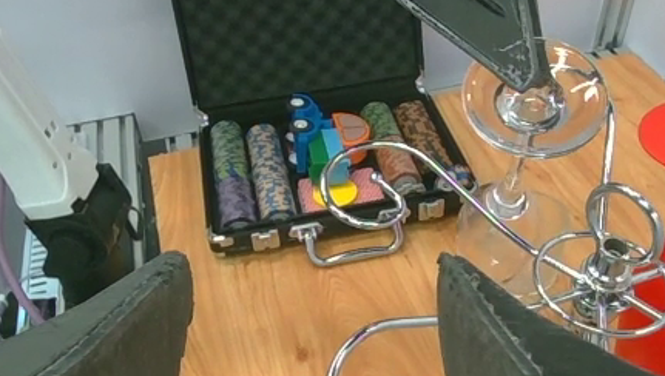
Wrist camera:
If I'm looking through this camera, how far away is the rack at (602, 262) in mm? 264 millimetres
If I'm looking through this camera, how far away is the spot at pixel (235, 336) in mm? 641 millimetres
If I'm looking through this camera, how far away is the spot at pixel (283, 56) in mm? 836 millimetres
If I'm looking through this camera, how far away is the spot at pixel (298, 208) in mm? 740 millimetres
If I'm looking through this camera, how far away is the spot at pixel (168, 316) in mm? 127 millimetres
If I'm looking through this camera, how far away is the spot at pixel (236, 284) in mm? 688 millimetres
